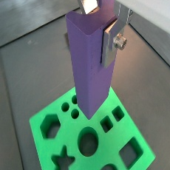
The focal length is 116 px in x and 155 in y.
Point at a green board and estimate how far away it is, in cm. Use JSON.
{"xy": [112, 140], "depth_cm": 28.4}
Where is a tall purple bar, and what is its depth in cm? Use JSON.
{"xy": [90, 62], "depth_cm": 13.0}
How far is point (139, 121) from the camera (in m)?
0.353
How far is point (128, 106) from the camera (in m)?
0.374
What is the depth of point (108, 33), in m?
0.115
